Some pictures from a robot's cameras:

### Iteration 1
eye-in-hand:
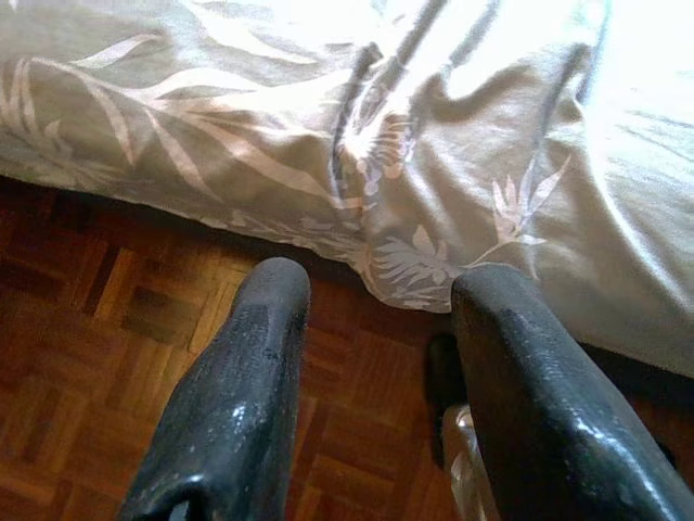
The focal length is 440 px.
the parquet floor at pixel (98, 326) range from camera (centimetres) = 76.9
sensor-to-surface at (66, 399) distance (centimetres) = 75.7
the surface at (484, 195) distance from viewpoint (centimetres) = 28.4
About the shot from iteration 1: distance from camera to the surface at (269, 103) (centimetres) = 30.3

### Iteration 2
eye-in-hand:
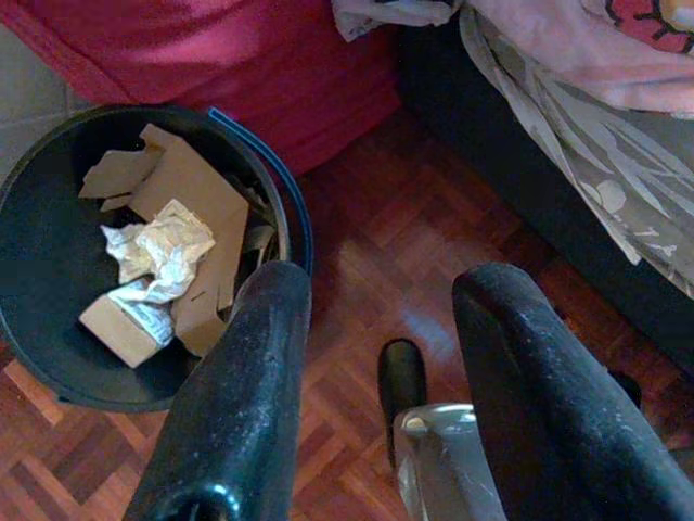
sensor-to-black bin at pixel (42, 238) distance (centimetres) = 46.0
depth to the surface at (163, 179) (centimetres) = 49.5
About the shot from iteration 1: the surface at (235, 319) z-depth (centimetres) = 7.2
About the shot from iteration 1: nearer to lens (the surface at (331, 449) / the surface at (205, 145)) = surface at (205, 145)

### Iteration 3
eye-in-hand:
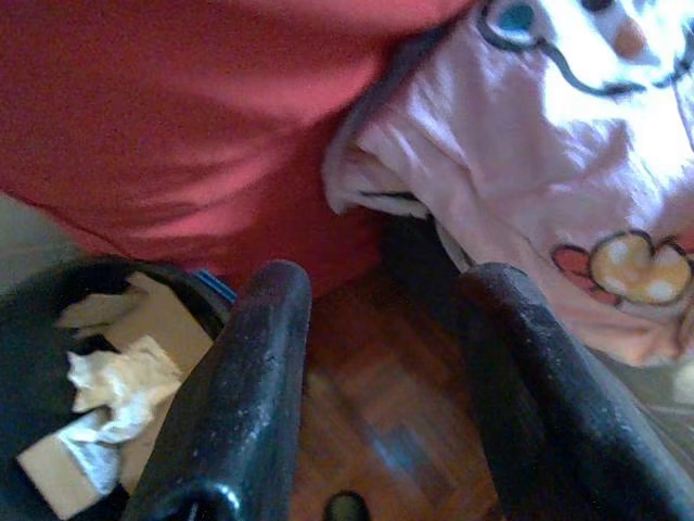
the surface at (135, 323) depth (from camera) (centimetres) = 53.6

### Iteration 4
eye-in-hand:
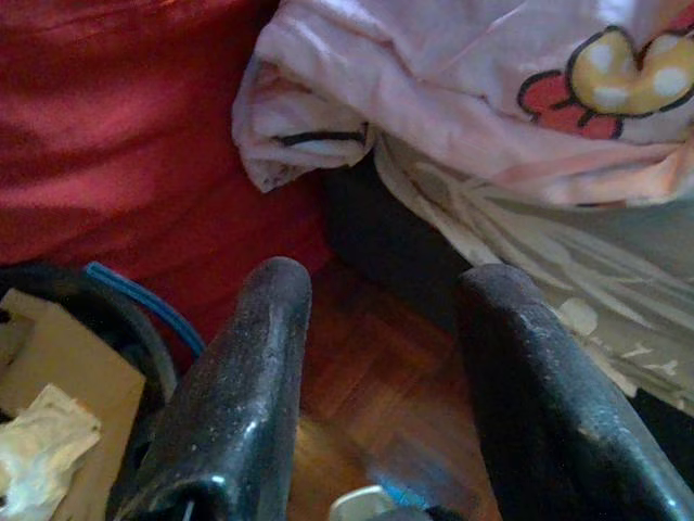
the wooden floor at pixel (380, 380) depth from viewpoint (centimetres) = 58.2
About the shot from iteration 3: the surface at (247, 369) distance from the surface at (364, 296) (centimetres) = 73.1

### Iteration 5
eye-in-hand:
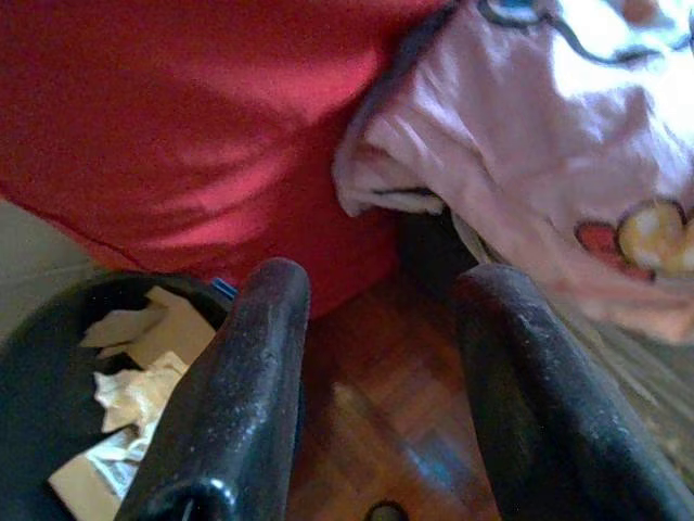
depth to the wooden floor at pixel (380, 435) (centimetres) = 66.0
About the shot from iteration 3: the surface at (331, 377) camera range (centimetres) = 71.7
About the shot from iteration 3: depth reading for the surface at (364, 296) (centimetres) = 79.1
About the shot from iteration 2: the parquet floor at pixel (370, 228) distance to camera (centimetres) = 68.5
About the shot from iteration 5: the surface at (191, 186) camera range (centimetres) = 30.0
